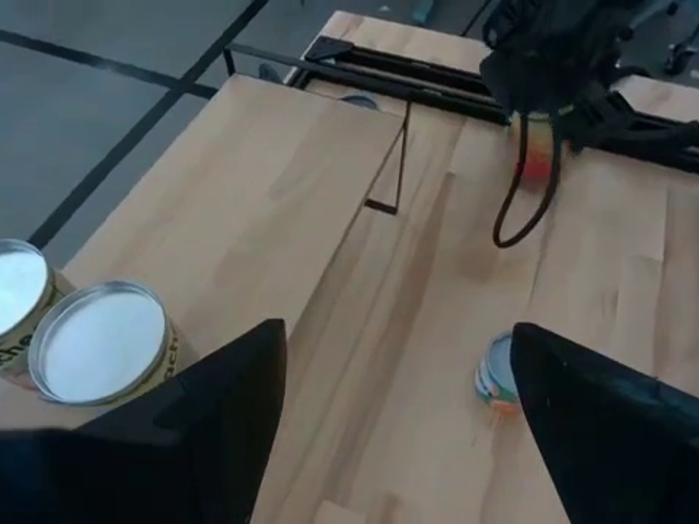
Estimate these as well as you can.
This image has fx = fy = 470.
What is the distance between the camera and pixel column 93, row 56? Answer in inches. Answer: 86.1 inches.
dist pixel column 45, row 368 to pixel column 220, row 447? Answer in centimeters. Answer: 21.7 centimeters.
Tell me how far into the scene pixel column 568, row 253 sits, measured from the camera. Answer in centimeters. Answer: 55.5 centimeters.
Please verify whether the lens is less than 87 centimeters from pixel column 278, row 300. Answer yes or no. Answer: Yes.
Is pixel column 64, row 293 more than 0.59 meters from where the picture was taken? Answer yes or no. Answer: No.
